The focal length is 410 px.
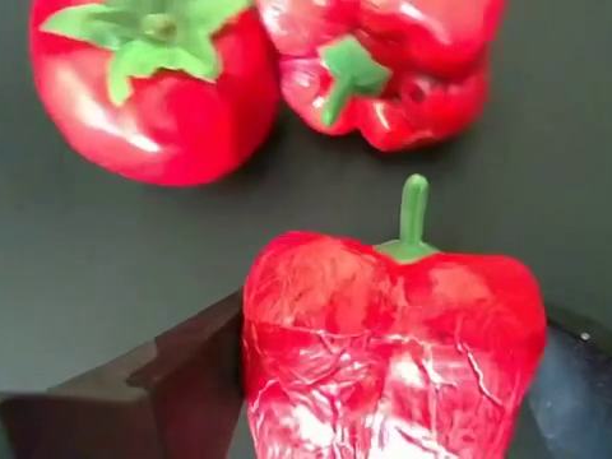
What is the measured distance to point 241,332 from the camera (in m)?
0.09

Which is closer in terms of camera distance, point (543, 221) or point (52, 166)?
point (543, 221)

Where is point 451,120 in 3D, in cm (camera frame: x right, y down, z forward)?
(4.0, -3.0, 11.0)

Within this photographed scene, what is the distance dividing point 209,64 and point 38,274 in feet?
0.37

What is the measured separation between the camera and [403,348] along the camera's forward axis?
0.240 ft

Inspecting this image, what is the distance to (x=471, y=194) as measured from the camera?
0.14 metres

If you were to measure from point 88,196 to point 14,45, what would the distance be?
8.2 cm

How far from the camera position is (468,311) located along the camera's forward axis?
72mm

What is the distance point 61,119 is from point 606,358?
0.14 meters

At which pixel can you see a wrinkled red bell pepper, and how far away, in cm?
[393, 344], 7.4 cm

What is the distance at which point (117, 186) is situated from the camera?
16.4 centimetres

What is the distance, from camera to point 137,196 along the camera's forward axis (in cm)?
16.1

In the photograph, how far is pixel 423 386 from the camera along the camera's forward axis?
0.237 ft

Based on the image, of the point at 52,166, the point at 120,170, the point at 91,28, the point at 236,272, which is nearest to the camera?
the point at 91,28

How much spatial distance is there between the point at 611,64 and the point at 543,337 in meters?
0.12

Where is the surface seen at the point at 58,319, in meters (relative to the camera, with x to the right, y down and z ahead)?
(-0.091, 0.033, 0.160)

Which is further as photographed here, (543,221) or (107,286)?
(107,286)

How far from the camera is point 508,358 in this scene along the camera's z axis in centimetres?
7.0
